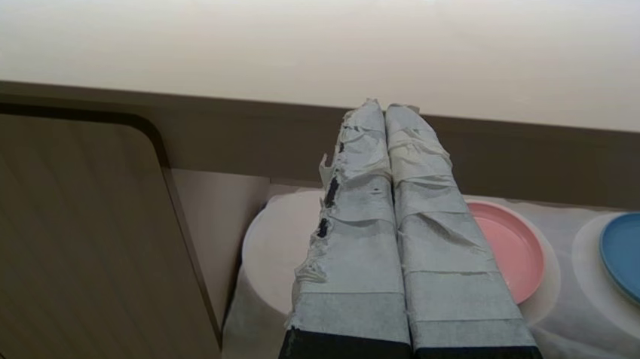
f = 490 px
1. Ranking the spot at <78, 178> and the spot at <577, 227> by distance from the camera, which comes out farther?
The spot at <577, 227>.
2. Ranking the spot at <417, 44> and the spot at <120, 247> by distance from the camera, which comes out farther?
The spot at <120, 247>.
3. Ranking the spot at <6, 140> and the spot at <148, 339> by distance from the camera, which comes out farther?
The spot at <148, 339>.
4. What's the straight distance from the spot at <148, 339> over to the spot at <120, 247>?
About 24.4 centimeters.
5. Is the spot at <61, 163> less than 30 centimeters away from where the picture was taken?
No.
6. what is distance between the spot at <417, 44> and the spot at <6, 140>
About 39.2 centimeters.
